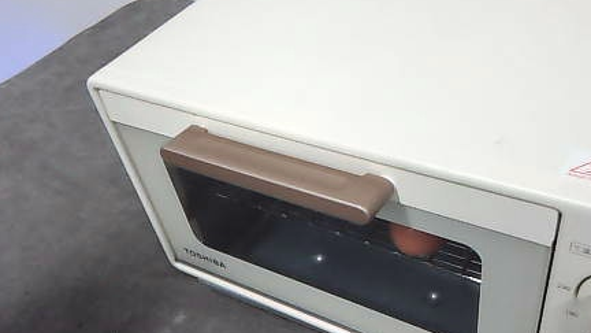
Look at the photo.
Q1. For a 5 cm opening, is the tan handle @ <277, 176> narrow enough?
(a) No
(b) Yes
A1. (b) Yes

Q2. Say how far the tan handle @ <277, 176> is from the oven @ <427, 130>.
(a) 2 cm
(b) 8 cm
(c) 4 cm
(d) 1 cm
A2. (b) 8 cm

